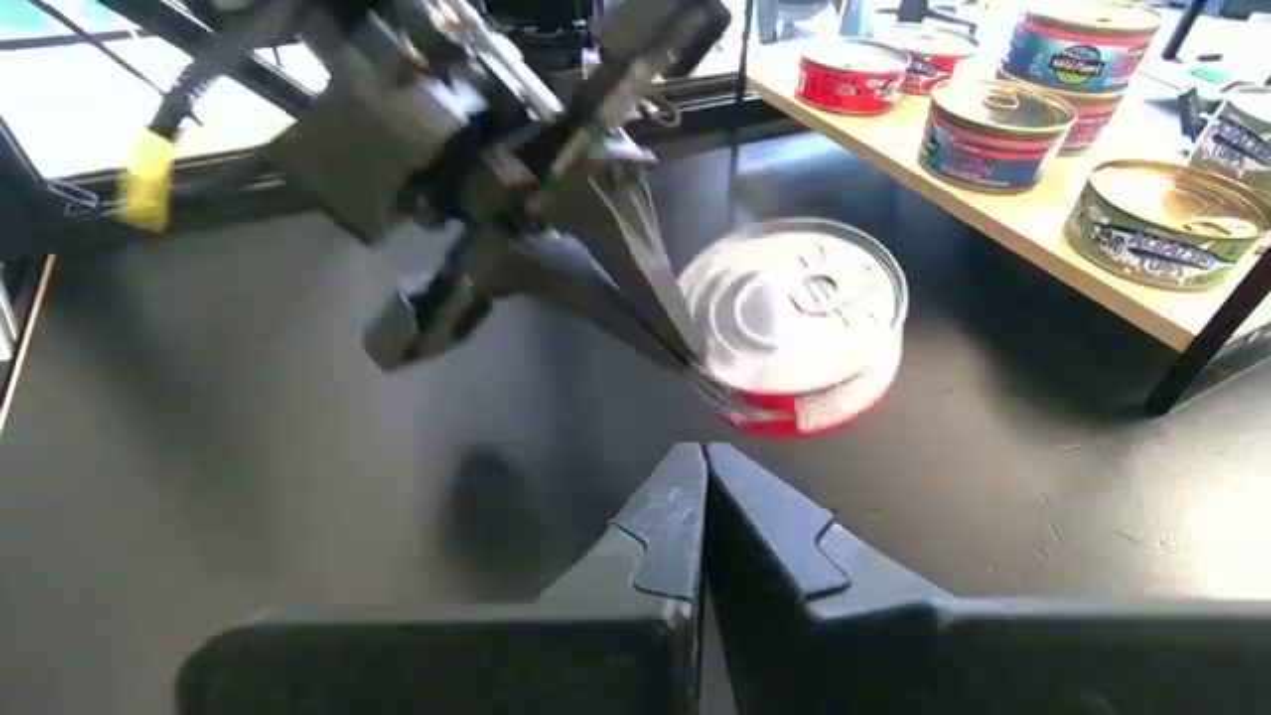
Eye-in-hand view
<question>Suppose the image is mirrored so that its left and right trade places. Is the tin at (x=999, y=122) then on the right or left side?</question>
<answer>left</answer>
<question>Would turning the camera left swing it toward or away from the tin at (x=999, y=122)?</question>
<answer>away from</answer>
